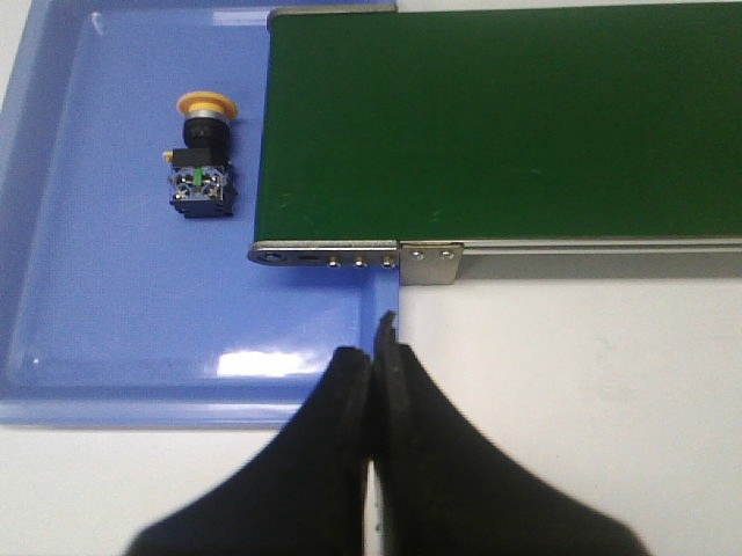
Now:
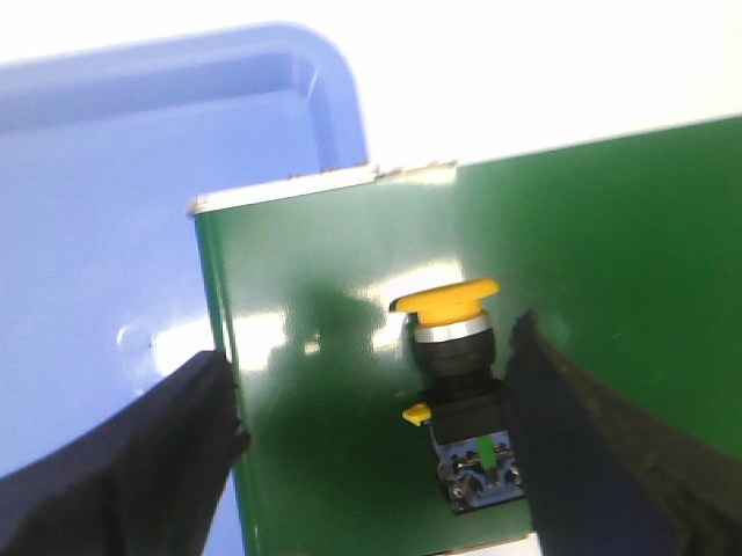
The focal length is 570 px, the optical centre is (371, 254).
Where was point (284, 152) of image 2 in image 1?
hidden
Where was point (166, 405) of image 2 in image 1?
on the gripper
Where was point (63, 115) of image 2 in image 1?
out of view
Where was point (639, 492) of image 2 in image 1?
on the gripper
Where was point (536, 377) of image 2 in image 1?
on the gripper
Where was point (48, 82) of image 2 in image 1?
out of view
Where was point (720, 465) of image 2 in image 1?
on the gripper
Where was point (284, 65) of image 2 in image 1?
out of view
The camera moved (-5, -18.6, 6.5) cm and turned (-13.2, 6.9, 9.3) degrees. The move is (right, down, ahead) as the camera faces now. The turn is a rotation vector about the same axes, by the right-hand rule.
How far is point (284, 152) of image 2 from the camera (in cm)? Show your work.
Same point in image 1: hidden, so can't triangulate
Depth ≈ 29.2 cm
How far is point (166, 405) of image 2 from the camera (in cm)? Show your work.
Same point in image 1: it moves with the camera, so can't triangulate
Depth ≈ 8.5 cm
